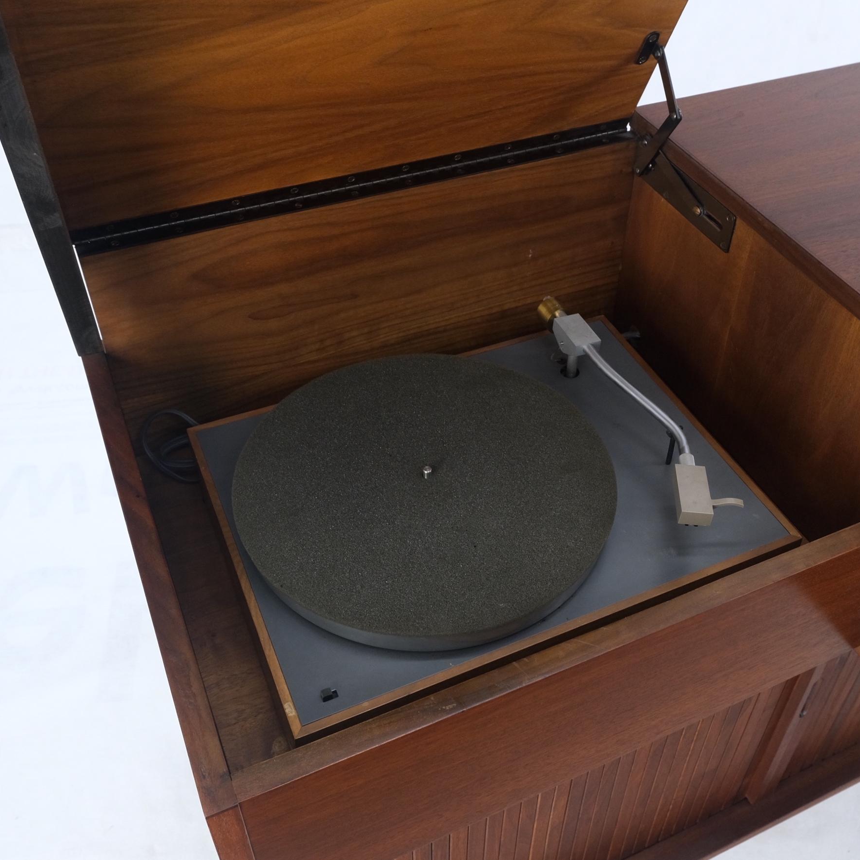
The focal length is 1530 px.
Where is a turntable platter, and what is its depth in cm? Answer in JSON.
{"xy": [424, 502], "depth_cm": 118.4}
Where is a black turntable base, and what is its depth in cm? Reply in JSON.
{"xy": [607, 582], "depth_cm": 118.4}
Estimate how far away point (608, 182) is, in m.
1.412
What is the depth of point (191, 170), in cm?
118.1
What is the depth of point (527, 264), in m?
1.430
